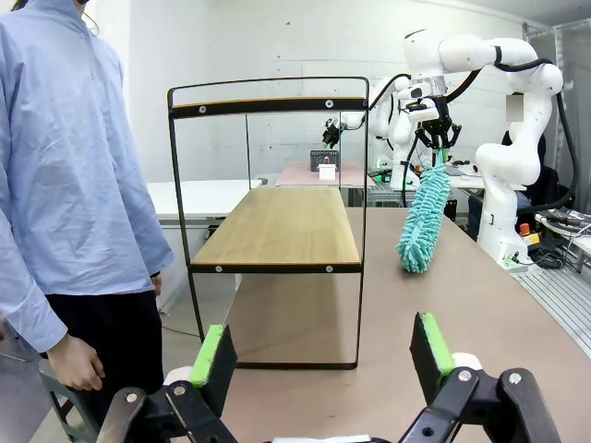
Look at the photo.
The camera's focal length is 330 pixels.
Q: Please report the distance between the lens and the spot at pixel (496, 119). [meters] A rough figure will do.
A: The spot at pixel (496, 119) appears at a camera distance of 3.35 meters.
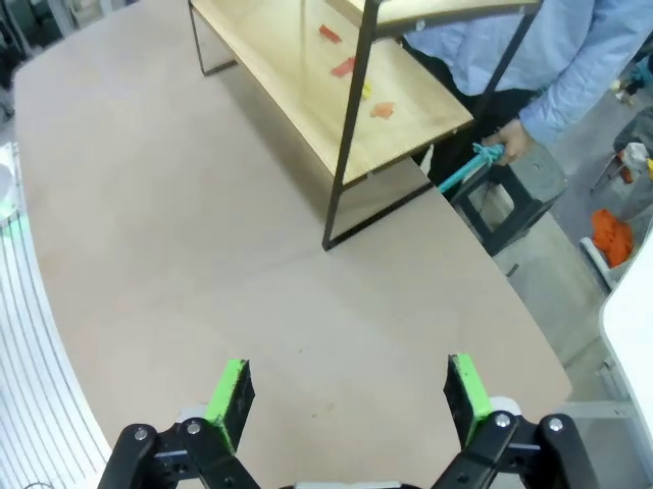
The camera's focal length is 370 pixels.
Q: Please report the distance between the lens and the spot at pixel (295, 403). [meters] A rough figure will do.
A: The spot at pixel (295, 403) appears at a camera distance of 0.42 meters.
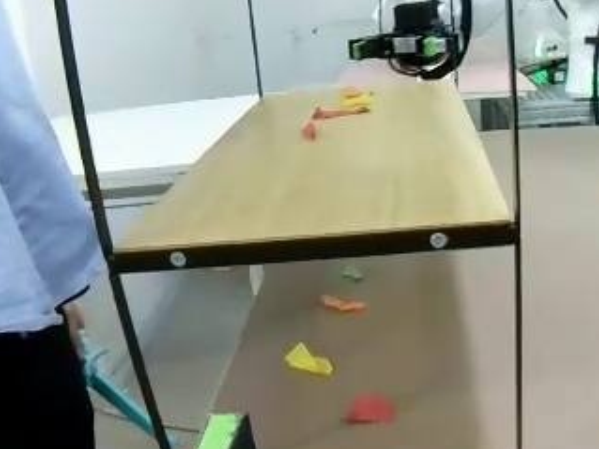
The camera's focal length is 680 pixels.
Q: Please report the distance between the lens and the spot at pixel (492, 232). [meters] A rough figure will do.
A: The spot at pixel (492, 232) appears at a camera distance of 0.31 meters.
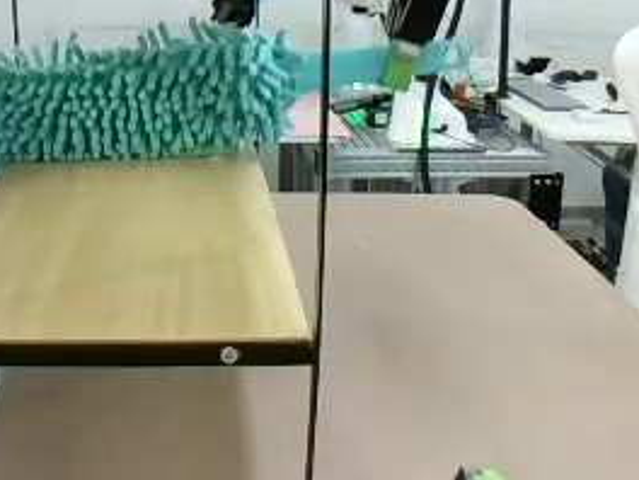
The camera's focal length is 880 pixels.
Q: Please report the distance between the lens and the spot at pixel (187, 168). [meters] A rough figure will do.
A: The spot at pixel (187, 168) appears at a camera distance of 0.65 meters.
